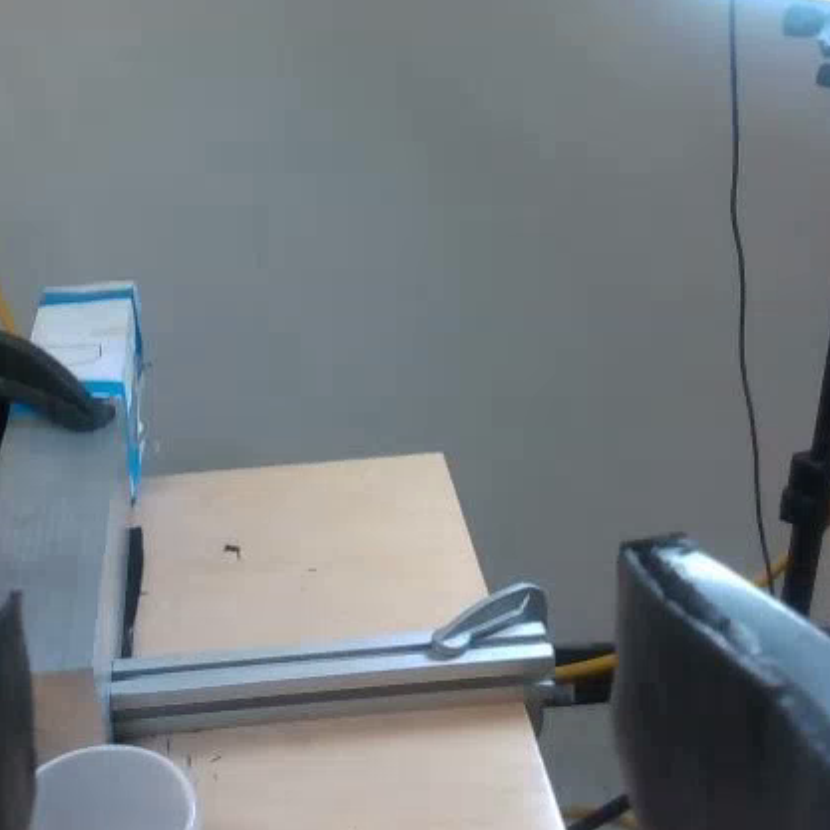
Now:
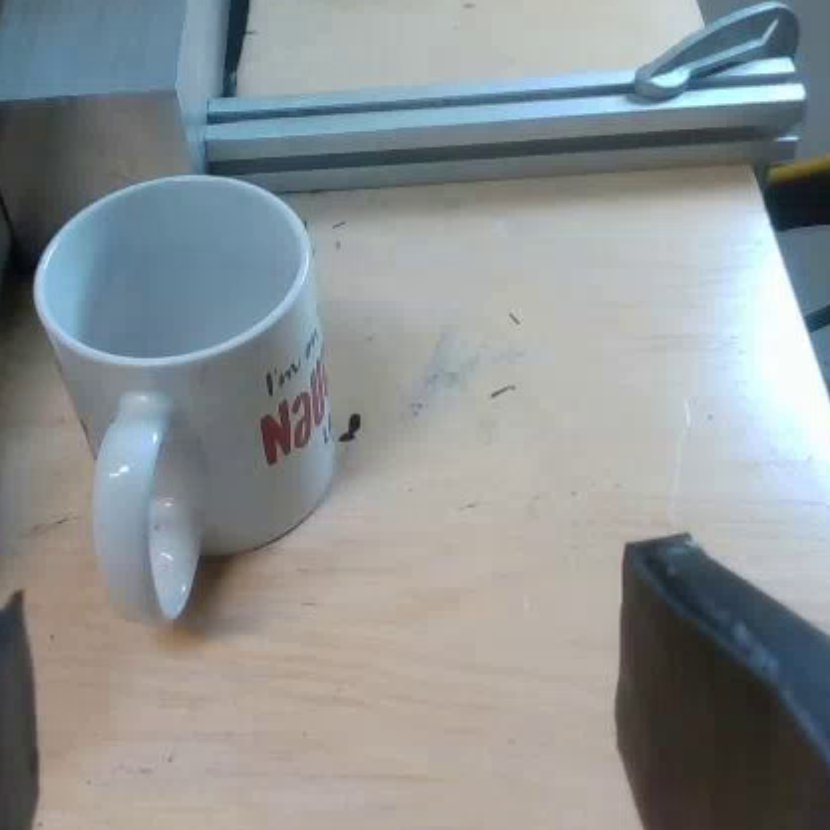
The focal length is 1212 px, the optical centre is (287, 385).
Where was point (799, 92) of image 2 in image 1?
[548, 650]
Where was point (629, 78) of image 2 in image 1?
[428, 639]
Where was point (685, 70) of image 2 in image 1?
[467, 634]
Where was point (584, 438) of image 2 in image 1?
out of view
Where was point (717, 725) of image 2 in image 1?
on the gripper
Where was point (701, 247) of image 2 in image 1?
[492, 772]
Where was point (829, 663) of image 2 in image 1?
on the gripper
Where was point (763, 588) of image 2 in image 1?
out of view
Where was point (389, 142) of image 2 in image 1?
[254, 691]
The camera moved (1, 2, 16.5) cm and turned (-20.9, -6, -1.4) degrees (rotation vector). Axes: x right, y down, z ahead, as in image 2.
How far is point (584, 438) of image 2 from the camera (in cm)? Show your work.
Same point in image 1: out of view, so can't triangulate
Depth ≈ 41.5 cm
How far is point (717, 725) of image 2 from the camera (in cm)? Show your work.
Same point in image 1: it moves with the camera, so can't triangulate
Depth ≈ 9.3 cm
